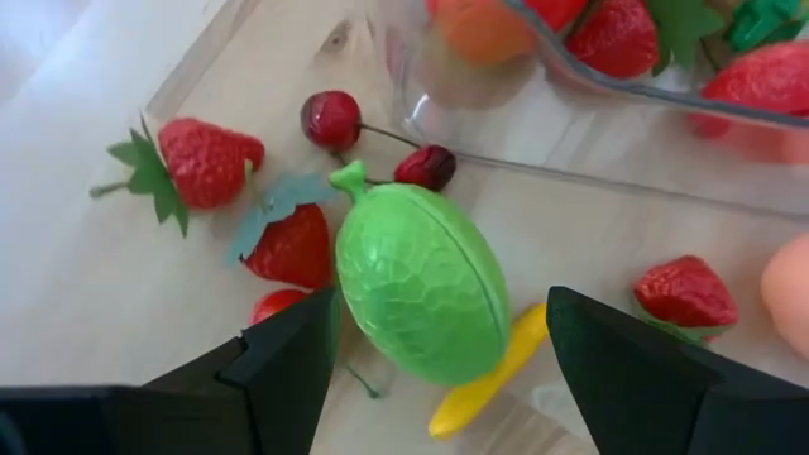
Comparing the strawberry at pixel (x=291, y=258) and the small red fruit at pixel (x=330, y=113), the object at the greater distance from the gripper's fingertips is the small red fruit.
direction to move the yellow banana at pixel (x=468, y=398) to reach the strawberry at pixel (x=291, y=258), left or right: left
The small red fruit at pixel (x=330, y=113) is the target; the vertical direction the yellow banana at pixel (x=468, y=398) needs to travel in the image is up.
